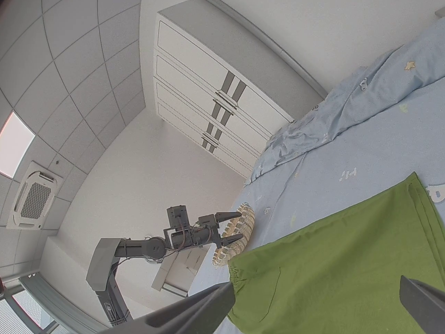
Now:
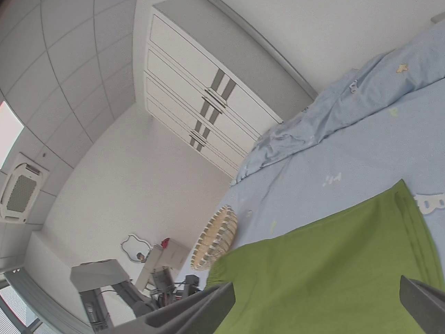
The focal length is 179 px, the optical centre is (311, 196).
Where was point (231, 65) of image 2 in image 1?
[240, 67]
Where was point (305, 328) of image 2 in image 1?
[330, 309]
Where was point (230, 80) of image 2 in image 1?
[240, 82]
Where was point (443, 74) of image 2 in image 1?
out of view
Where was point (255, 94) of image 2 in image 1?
[266, 95]
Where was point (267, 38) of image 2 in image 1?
[274, 38]
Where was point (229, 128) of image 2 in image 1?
[241, 128]
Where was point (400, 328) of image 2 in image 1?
hidden
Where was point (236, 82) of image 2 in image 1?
[247, 84]
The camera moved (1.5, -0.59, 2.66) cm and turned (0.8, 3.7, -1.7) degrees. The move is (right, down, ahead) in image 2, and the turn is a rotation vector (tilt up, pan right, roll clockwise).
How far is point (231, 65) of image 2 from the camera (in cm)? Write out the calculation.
In image 1: (240, 67)
Lens distortion: too large to triangulate
Estimated depth: about 107.1 cm
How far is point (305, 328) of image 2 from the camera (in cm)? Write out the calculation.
In image 1: (330, 309)
Lens distortion: too large to triangulate
Estimated depth: about 19.3 cm
